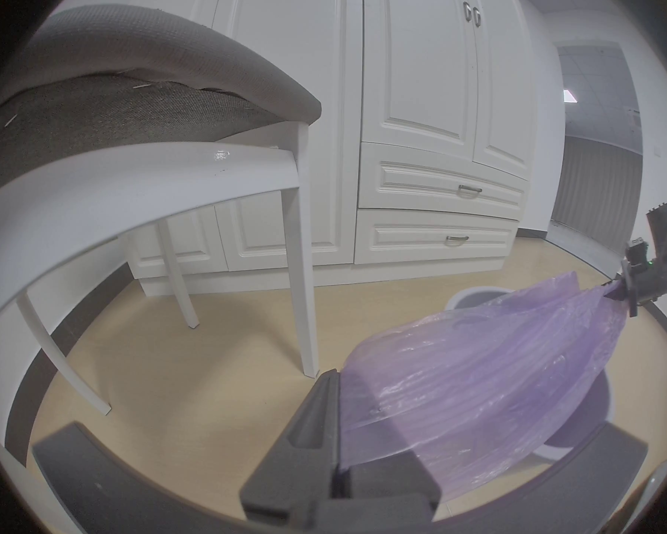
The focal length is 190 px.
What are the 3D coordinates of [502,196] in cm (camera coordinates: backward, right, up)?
(-57.8, 65.9, 28.4)

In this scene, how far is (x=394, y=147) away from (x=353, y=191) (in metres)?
0.171

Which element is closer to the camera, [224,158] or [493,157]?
[224,158]

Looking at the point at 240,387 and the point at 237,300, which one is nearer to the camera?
the point at 240,387

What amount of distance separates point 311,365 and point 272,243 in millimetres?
360

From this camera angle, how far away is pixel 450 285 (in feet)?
2.159

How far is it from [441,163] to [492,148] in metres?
0.258

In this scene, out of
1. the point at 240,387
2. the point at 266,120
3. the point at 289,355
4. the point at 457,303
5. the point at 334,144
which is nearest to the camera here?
the point at 266,120

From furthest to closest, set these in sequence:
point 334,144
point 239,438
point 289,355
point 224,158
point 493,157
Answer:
point 493,157 > point 334,144 > point 289,355 > point 239,438 > point 224,158

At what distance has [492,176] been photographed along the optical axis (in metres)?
0.535

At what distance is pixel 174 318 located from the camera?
473 mm

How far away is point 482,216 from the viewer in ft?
1.998

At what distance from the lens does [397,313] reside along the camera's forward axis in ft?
1.728

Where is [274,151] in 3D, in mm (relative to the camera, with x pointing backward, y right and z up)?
(-151, -52, 102)

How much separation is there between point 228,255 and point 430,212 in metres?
0.646

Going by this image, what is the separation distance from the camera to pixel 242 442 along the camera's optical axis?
0.736ft

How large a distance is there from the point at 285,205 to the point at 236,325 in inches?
15.99

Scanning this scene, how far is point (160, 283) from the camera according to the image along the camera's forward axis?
541 millimetres

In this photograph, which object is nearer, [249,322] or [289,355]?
[289,355]

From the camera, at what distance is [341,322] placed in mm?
498

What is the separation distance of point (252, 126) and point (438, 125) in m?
0.556

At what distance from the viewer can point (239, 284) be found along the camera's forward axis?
600mm

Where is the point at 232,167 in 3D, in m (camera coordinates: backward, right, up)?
(-0.108, -0.065, 0.065)
